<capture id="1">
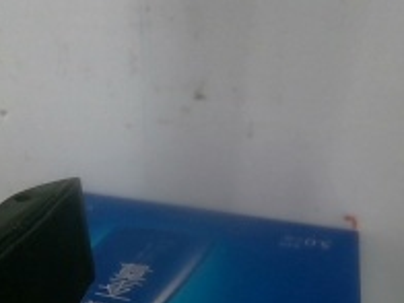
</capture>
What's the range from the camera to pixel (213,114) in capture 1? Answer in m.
~0.311 metres
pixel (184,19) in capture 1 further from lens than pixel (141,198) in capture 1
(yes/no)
no
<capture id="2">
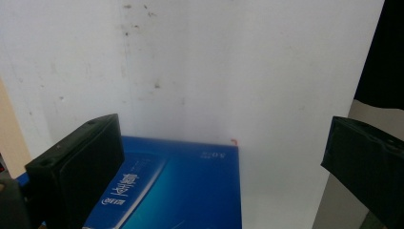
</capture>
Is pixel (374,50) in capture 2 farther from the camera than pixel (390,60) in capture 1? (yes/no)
yes
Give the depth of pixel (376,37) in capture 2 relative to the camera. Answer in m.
~0.343 metres
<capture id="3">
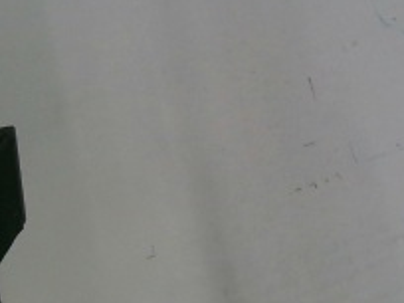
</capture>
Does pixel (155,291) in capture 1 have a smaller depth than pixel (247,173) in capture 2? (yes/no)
yes
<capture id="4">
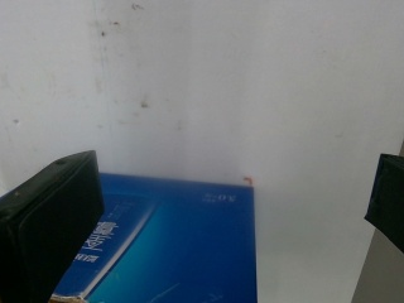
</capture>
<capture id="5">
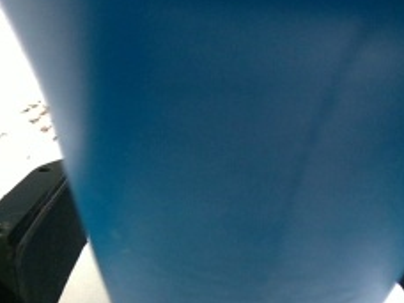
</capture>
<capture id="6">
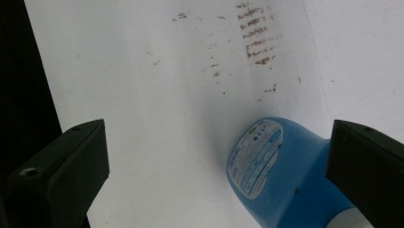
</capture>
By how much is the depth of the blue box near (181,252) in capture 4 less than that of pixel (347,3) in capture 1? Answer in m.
0.061 metres
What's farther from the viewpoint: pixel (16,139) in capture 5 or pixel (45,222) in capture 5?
pixel (16,139) in capture 5
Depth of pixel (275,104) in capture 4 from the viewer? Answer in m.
~0.264 metres
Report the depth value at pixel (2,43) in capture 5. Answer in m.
~0.284 metres
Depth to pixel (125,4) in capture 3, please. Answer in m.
~0.296 metres
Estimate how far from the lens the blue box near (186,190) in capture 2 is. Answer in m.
~0.218 metres
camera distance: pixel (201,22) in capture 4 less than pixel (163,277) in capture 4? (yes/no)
no
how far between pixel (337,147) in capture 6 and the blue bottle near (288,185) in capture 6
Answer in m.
~0.064 metres
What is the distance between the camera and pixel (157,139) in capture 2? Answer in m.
~0.316 metres
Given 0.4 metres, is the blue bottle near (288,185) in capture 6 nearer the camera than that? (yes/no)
yes
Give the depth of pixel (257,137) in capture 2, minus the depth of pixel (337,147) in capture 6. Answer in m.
0.206 metres
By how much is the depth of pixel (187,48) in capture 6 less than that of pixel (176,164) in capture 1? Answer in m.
0.052 metres
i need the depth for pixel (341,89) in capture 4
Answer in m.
~0.250 metres
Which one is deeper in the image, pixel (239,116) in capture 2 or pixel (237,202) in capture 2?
pixel (239,116) in capture 2
